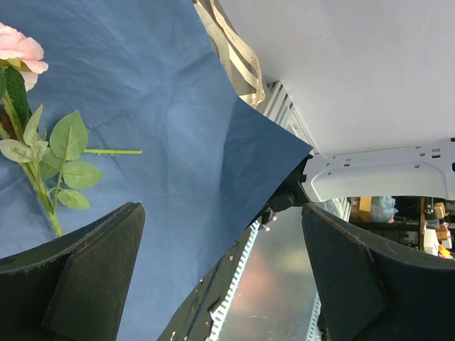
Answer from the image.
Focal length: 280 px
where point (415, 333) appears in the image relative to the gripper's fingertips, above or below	below
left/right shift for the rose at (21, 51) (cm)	left 18.0
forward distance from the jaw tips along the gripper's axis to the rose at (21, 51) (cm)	16.0
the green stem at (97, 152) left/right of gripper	left
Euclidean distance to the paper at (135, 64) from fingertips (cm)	31.8
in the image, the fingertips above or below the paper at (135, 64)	below
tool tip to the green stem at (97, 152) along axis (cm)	15.3
